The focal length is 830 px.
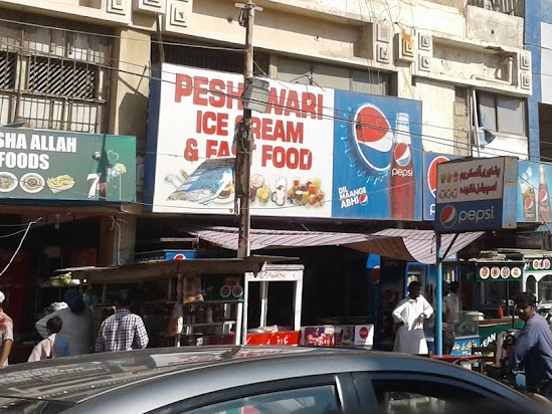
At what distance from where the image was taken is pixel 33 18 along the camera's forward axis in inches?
512

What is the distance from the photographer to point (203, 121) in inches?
540

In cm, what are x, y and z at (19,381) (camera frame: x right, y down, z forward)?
(-77, 52, 256)

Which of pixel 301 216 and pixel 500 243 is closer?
pixel 301 216

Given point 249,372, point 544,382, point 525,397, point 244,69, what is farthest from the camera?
point 244,69

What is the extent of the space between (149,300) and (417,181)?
23.7ft

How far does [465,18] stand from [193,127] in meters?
7.54

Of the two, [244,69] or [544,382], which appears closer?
[544,382]

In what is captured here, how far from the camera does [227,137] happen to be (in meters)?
14.0

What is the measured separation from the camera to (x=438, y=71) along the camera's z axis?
1749cm

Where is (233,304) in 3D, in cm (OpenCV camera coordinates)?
(-57, 132, 1135)

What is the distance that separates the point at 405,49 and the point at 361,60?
1042 mm

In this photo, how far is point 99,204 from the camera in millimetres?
12812

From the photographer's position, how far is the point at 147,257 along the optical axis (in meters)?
13.3

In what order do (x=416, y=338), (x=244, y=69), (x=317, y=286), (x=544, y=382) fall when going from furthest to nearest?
(x=317, y=286), (x=244, y=69), (x=416, y=338), (x=544, y=382)

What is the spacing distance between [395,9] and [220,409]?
1557cm

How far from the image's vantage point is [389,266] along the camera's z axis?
15.9m

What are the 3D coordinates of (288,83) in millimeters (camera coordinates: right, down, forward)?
(221, -2220, 14939)

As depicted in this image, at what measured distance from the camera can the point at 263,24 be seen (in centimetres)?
1546

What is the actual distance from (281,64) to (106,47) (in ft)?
11.5

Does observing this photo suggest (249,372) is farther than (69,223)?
No

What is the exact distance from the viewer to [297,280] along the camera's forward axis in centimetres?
1295

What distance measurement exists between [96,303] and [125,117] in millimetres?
3399
